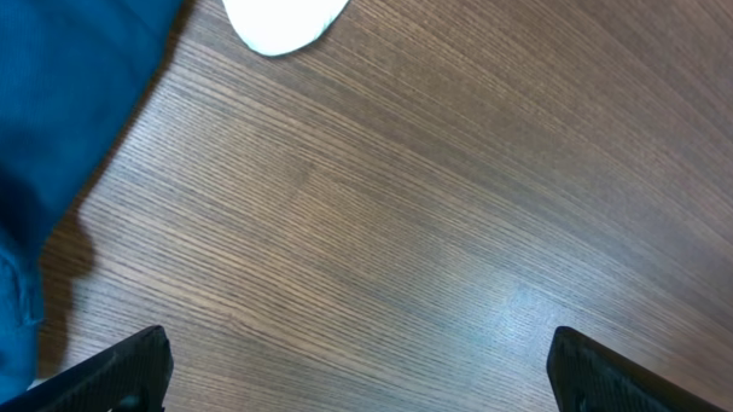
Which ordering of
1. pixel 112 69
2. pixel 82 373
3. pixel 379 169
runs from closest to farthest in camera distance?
pixel 82 373
pixel 112 69
pixel 379 169

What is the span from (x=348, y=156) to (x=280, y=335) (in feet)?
0.357

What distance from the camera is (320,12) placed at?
207 millimetres

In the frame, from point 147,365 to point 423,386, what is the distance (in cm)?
20.6

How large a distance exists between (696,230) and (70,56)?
1.419 ft

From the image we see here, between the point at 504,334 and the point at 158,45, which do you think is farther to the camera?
the point at 504,334

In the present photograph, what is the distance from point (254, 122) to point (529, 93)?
0.178 metres

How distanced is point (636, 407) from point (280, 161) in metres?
0.184

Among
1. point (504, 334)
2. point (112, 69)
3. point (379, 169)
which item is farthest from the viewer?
point (504, 334)

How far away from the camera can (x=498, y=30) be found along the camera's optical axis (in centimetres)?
24.8

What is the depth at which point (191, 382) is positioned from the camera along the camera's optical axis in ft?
0.685

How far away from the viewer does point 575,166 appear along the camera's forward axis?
27.7cm

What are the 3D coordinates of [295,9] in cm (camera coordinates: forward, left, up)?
(20.1, 3.7, 10.1)

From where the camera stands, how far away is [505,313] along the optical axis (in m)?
0.268

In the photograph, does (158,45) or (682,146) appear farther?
(682,146)

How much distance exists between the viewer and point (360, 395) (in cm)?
24.0

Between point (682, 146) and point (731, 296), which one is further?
point (731, 296)

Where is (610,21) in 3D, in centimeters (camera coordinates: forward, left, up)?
(27.5, -17.2, 13.0)

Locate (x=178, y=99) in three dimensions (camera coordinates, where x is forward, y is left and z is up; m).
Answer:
(0.195, 0.095, 0.053)

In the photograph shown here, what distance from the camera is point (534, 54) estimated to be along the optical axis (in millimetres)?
258

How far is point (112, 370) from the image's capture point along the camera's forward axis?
2.89 inches

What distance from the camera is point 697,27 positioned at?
11.88 inches

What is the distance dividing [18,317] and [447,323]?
0.219m
